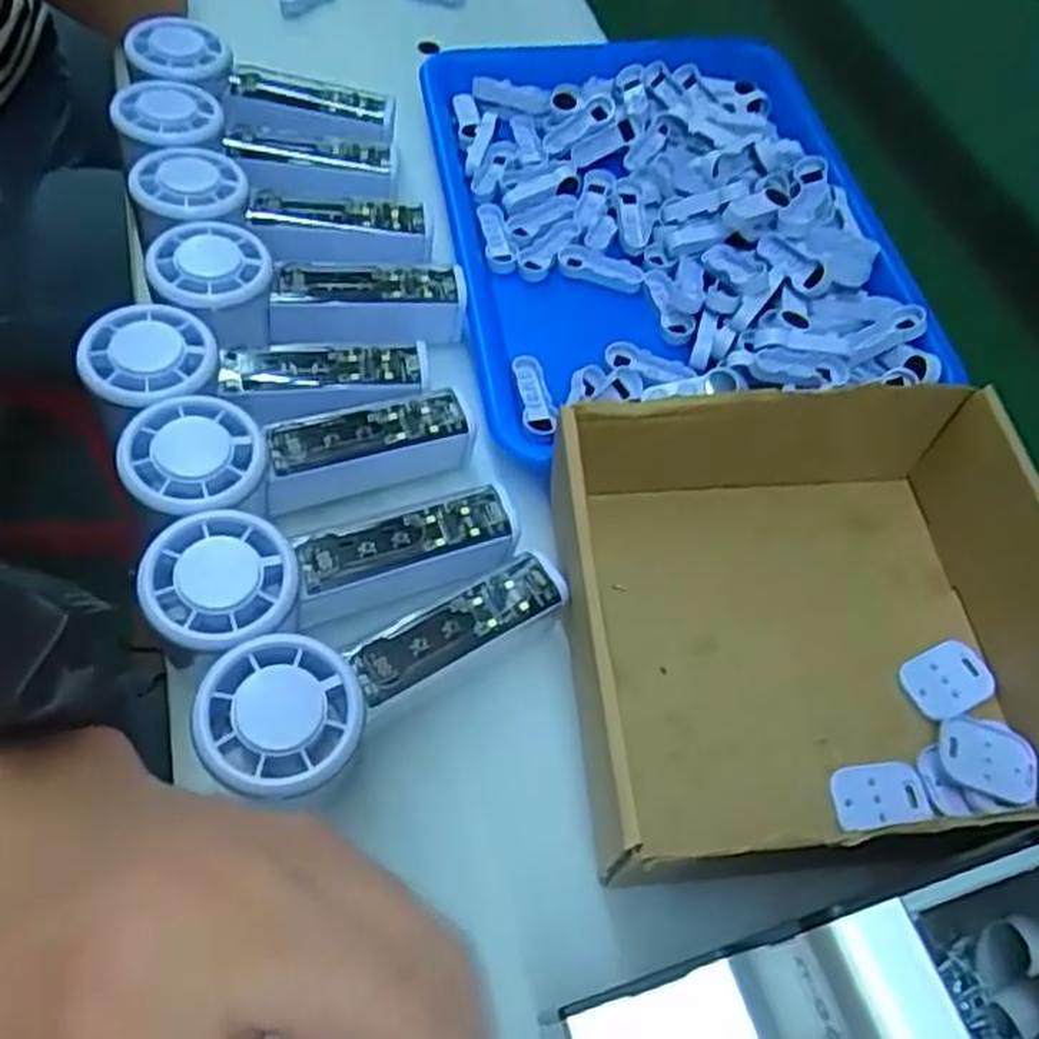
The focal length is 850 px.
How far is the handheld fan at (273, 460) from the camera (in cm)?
38.5
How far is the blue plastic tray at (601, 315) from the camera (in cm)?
51.2
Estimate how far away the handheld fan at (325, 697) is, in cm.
32.8
